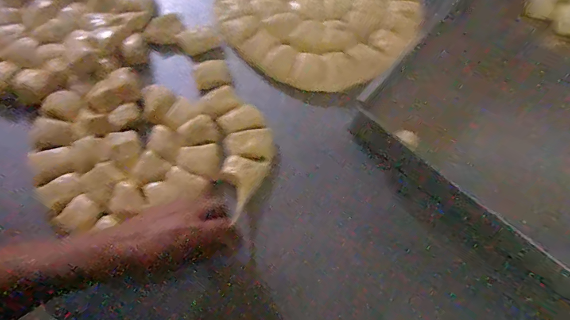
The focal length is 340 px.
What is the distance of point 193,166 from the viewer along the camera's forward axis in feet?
1.31

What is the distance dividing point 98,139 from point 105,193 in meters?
0.07

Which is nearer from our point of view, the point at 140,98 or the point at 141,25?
the point at 140,98

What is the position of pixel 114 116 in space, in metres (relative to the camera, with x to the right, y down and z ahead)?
(-0.214, -0.054, 0.414)

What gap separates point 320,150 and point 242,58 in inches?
6.71

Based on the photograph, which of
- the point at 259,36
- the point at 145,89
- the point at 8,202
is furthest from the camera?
the point at 259,36

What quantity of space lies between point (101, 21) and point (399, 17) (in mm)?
418

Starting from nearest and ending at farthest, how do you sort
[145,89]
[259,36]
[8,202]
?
[8,202] → [145,89] → [259,36]

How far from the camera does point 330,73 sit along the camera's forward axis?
0.48 metres

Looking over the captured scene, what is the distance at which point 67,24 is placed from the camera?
0.47 m

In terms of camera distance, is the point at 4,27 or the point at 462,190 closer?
the point at 462,190

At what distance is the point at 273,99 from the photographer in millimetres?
456

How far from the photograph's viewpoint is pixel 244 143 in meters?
0.42

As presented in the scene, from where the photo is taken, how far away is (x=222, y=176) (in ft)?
1.32

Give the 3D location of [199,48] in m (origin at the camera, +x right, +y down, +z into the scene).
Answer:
(-0.119, -0.154, 0.473)

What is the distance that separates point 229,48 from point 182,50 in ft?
0.21

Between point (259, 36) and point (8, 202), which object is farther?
point (259, 36)

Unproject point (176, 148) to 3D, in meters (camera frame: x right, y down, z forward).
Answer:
(-0.131, -0.013, 0.405)

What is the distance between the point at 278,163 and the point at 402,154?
0.486 ft

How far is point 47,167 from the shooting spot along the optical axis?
387 millimetres

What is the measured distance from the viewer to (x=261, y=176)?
0.41m

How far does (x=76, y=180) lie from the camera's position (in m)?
0.39

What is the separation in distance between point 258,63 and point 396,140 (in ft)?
0.68
